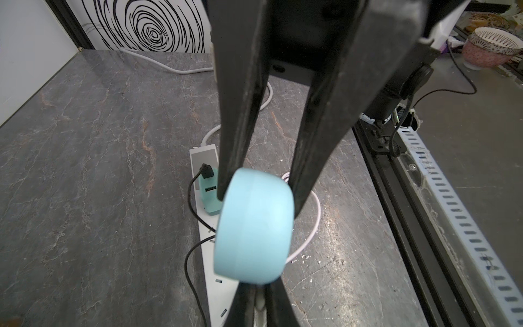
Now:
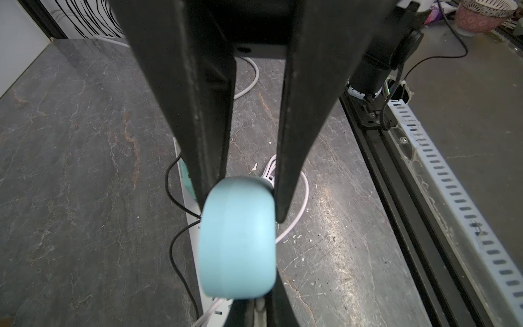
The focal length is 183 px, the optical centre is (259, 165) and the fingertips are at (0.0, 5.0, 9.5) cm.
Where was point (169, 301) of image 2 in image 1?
[176, 313]
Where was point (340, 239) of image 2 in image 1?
[349, 263]
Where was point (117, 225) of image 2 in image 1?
[129, 231]
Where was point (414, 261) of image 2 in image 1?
[423, 291]
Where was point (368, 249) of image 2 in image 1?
[377, 275]
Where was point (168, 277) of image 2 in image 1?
[176, 289]
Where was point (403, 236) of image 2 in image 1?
[412, 264]
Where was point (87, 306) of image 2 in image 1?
[95, 313]
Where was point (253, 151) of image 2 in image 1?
[264, 168]
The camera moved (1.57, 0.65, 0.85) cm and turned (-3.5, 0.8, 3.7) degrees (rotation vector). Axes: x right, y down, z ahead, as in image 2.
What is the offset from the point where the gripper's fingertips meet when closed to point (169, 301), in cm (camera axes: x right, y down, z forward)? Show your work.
In image 1: (176, 313)
Lens distortion: small
Without the rotation = (176, 313) rotated by (3.5, -0.8, -3.7) degrees = (186, 301)
Disparity in x = 186 - 169 = 17 px
Pixels from centre = 186 - 259 = -73 px
Depth = (focal length * move right - pixels from centre * move ahead) / disparity = (183 * 1.57 - (-73) * 0.85) / 17 = (287.31 - (-62.05)) / 17 = 349.36 / 17 = 20.6 cm
Right of the camera ≈ -10.2 cm
Down from the camera ≈ 14.3 cm
Offset = (right, down, depth) - fingertips = (-10.2, 14.3, 20.6) - (0.0, 5.0, 9.5) = (-10.2, 9.3, 11.1) cm
Would the fingertips close on that exact spot? no
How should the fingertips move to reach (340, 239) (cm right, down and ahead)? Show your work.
In image 1: (349, 263)
Lens distortion: small
Without the rotation = (349, 263) rotated by (3.5, -0.8, -3.7) degrees = (349, 243)
Disparity in x = 349 - 340 = 9 px, too small to triangulate
Estimated depth ≈ 25.0 cm
Right of the camera ≈ 11.1 cm
Down from the camera ≈ 9.5 cm
Offset = (right, down, depth) - fingertips = (11.1, 9.5, 25.0) - (0.0, 5.0, 9.5) = (11.1, 4.5, 15.5) cm
Would the fingertips close on that exact spot? no
